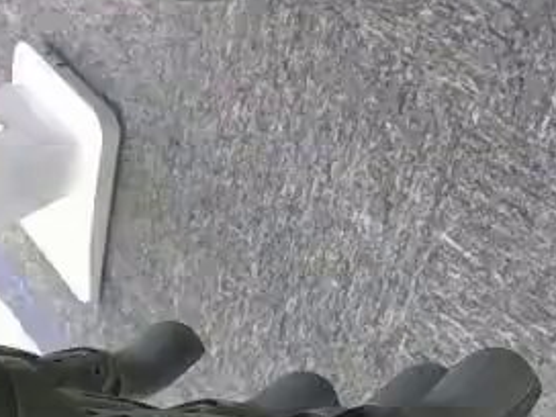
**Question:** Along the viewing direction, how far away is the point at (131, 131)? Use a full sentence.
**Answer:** Relative to the camera, the point at (131, 131) sits at a depth of 1163 millimeters.

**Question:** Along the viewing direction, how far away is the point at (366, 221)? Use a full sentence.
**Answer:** Relative to the camera, the point at (366, 221) sits at a depth of 857 millimeters.

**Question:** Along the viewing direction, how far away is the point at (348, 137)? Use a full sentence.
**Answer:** Relative to the camera, the point at (348, 137) sits at a depth of 850 millimeters.

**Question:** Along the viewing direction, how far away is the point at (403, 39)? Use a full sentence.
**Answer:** Relative to the camera, the point at (403, 39) sits at a depth of 767 millimeters.

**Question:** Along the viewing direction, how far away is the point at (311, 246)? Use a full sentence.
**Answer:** Relative to the camera, the point at (311, 246) sits at a depth of 929 millimeters.

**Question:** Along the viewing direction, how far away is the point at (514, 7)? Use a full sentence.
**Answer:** Relative to the camera, the point at (514, 7) sits at a depth of 672 millimeters.

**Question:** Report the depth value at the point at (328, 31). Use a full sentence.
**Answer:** The distance from the camera to the point at (328, 31) comes out to 836 millimeters.

